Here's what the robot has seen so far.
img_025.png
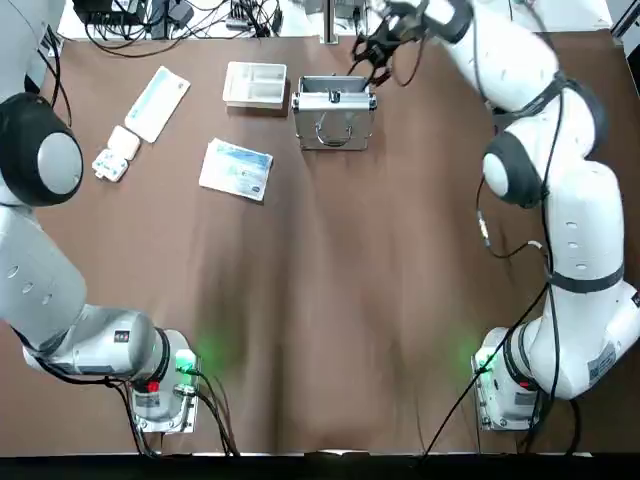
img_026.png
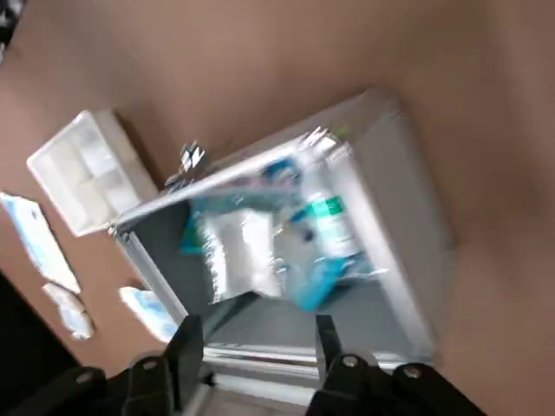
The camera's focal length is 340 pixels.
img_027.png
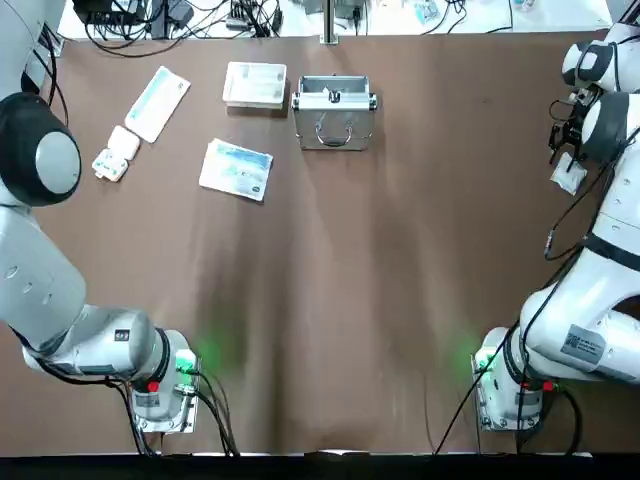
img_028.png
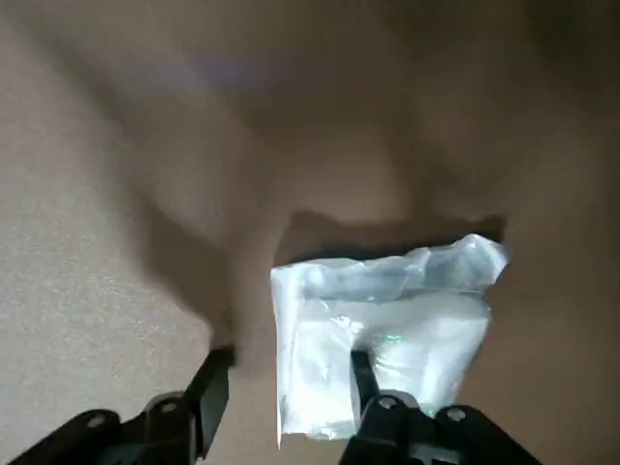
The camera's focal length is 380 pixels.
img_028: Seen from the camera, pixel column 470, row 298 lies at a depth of 14.6 cm.
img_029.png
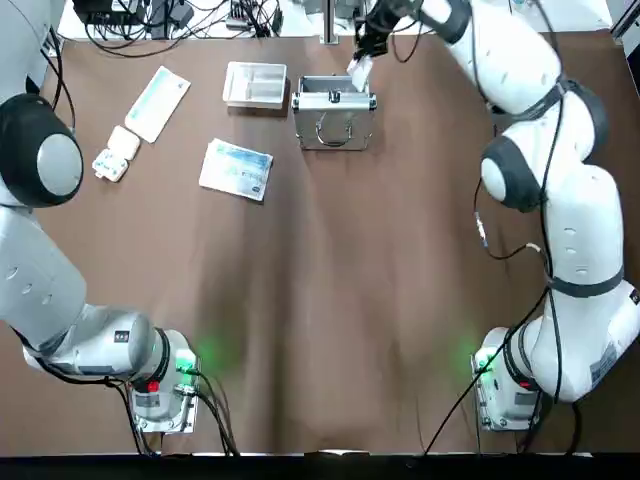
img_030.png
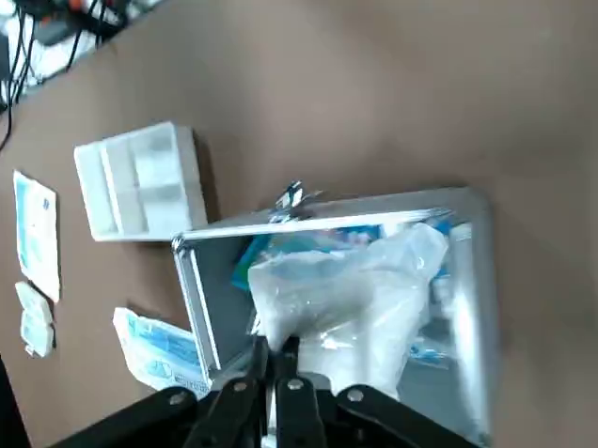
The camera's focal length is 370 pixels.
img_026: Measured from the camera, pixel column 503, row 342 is 30.4 cm away.
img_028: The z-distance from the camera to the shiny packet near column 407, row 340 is 14.4 cm.
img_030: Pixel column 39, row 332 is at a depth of 81.6 cm.
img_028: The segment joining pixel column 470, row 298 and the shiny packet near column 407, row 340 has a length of 3.0 cm.
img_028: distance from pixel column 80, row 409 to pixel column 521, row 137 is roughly 20.3 cm
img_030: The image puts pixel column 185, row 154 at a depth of 44.5 cm.
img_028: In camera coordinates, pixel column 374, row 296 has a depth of 13.9 cm.
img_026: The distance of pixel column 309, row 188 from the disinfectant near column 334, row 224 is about 3.5 cm.
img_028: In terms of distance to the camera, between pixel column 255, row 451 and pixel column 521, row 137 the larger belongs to pixel column 255, row 451.
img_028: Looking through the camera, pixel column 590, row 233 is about 16.8 cm away.
